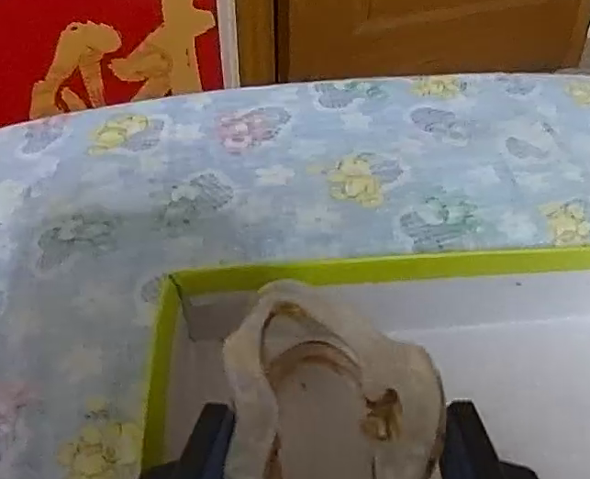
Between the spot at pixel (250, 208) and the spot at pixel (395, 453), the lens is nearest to the spot at pixel (395, 453).
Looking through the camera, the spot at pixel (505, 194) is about 23 cm away.
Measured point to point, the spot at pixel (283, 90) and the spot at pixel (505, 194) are 12 cm apart.
